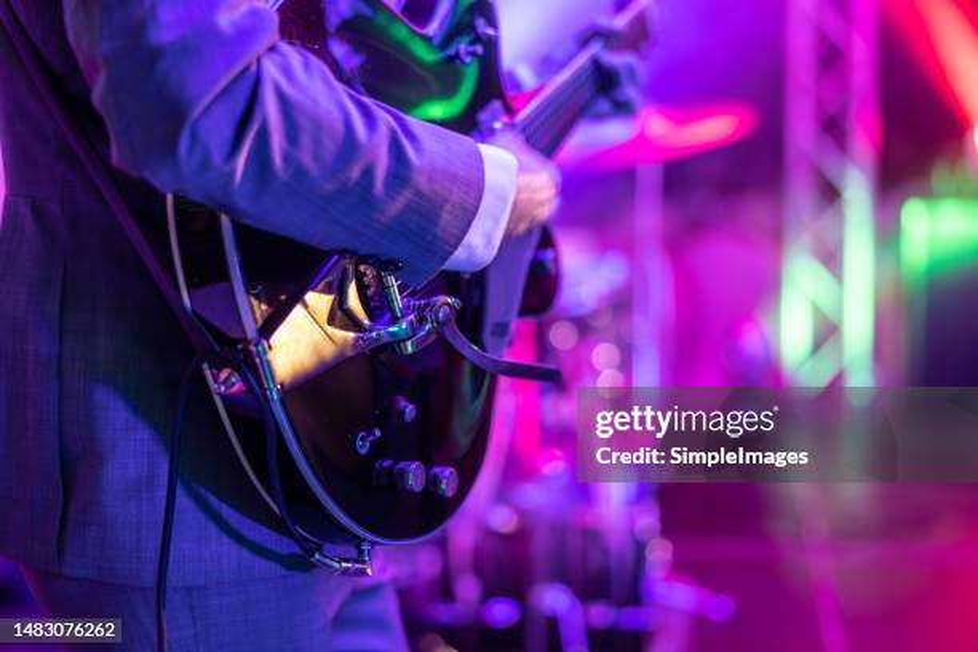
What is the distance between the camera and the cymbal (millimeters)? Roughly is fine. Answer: The depth of the cymbal is 2428 millimeters.
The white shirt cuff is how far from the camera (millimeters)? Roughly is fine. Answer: In camera coordinates, the white shirt cuff has a depth of 866 millimeters.
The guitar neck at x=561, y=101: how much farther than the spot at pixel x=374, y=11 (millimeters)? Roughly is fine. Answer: The range offset of the guitar neck at x=561, y=101 beyond the spot at pixel x=374, y=11 is 343 millimeters.
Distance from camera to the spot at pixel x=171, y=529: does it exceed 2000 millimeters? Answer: no
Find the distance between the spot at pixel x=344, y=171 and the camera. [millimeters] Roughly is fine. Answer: The spot at pixel x=344, y=171 lies at roughly 777 millimeters from the camera.
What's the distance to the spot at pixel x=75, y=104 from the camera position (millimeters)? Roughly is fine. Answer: The range from the camera to the spot at pixel x=75, y=104 is 815 millimeters.
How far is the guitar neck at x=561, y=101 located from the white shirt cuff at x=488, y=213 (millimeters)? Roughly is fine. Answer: The direct distance between the guitar neck at x=561, y=101 and the white shirt cuff at x=488, y=213 works out to 465 millimeters.
